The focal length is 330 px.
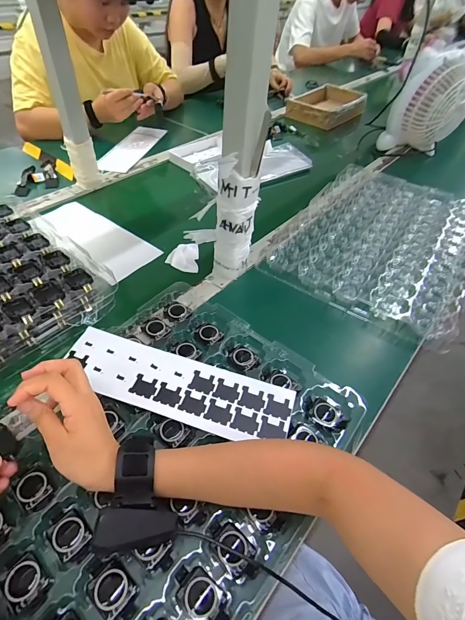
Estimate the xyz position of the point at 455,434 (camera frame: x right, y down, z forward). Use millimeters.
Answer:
(858, 481, 1294)

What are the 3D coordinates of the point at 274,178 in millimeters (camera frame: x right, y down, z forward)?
(103, -329, 848)

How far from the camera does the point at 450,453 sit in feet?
4.025

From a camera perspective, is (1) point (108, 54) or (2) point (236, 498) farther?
(1) point (108, 54)

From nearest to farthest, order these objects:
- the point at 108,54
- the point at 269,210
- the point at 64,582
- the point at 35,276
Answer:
the point at 64,582, the point at 35,276, the point at 108,54, the point at 269,210

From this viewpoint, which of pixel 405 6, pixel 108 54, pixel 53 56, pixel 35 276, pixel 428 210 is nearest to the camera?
pixel 35 276

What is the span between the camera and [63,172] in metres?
0.838

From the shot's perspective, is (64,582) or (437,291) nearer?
(64,582)

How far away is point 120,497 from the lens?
0.966 ft

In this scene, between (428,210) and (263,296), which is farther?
(428,210)

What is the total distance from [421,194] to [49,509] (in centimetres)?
91.4

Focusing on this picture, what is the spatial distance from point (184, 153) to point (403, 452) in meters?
1.238

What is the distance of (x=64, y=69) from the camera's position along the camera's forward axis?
608 mm

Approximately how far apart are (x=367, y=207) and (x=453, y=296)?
286 millimetres

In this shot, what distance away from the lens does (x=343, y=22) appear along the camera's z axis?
1.761 meters

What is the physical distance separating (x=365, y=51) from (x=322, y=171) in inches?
32.51

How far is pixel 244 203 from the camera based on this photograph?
48.3cm

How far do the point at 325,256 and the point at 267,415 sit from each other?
35.4cm

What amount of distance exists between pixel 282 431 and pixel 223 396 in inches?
3.16

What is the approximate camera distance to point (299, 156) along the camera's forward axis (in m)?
0.936

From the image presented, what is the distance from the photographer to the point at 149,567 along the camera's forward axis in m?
0.297

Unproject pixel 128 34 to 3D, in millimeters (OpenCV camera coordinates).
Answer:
(-317, -836, 1021)

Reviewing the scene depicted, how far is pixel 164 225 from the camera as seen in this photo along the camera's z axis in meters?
0.983
